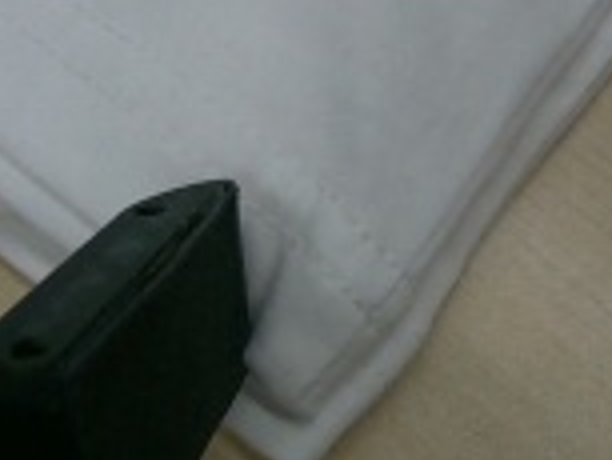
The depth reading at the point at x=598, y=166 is 4.4 inches.
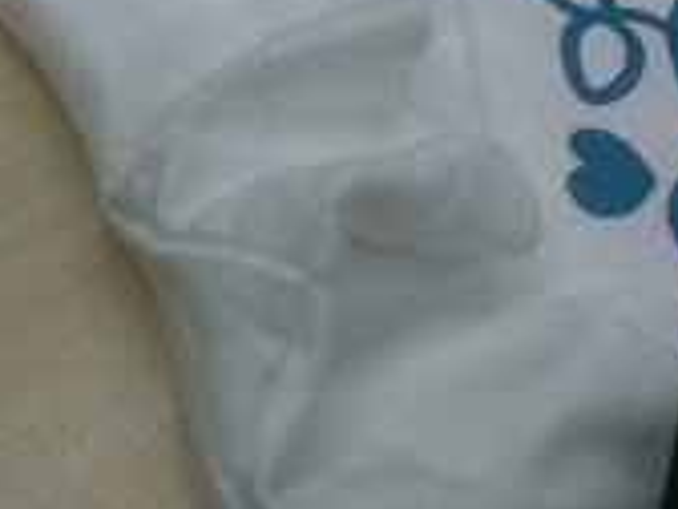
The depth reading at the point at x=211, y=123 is 3.9 inches.
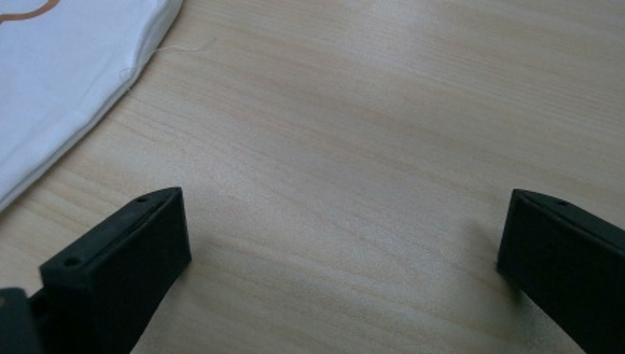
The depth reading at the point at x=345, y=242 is 4.1 inches.
